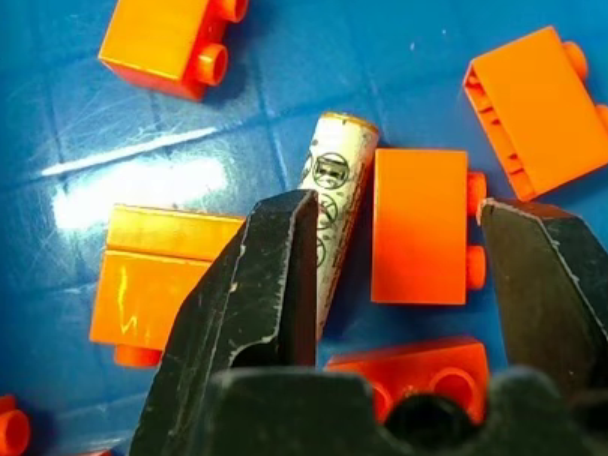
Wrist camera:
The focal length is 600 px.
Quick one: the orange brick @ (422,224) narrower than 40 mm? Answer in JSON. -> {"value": true}
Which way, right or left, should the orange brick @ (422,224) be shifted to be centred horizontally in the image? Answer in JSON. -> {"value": "left"}
